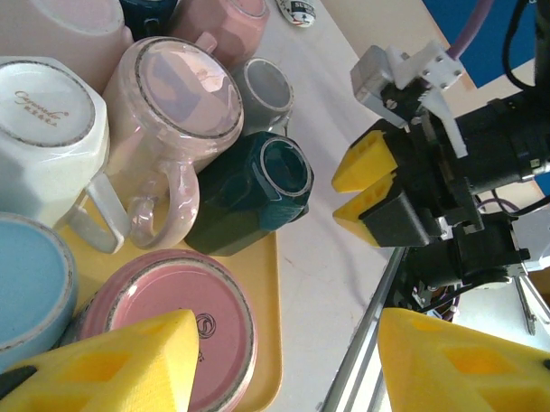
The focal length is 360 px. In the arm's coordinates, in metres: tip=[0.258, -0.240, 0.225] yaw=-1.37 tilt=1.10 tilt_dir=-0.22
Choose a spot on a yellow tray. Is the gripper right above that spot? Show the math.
Yellow tray: pixel (268, 285)
Where the gripper would land: (95, 364)
Gap right in the picture ≈ 0.140 m
Gap up in the picture ≈ 0.073 m
Picture right, in the arm's axes = (cos(yaw), sin(yaw)) = (cos(-1.37), sin(-1.37)) = (0.199, -0.980)
Picture up, in the arm's axes = (-sin(yaw), cos(yaw)) = (0.980, 0.199)
Move = gap right × picture right + gap up × picture up = 0.140 × (0.199, -0.980) + 0.073 × (0.980, 0.199) = (0.099, -0.123) m
Target = tip + move = (0.258, -0.240) + (0.099, -0.123) = (0.357, -0.363) m
Length of the move = √(0.099² + (-0.123)²) = 0.158 m
Lined up (within 0.02 m)? 0.158 ≥ 0.02, so no
